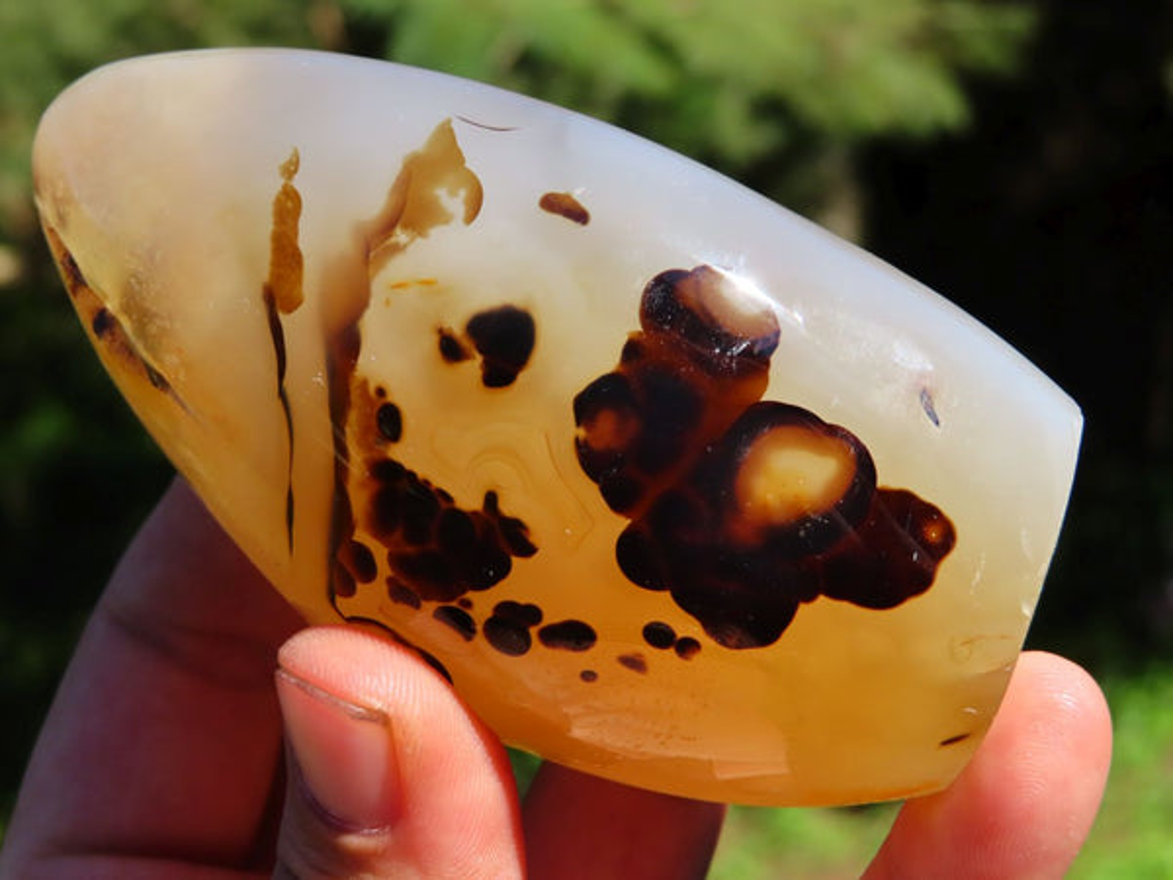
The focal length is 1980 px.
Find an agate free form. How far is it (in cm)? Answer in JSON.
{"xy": [567, 419], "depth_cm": 15.8}
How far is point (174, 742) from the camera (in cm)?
21.6
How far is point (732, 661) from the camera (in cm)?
16.1
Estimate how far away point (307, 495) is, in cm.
16.6
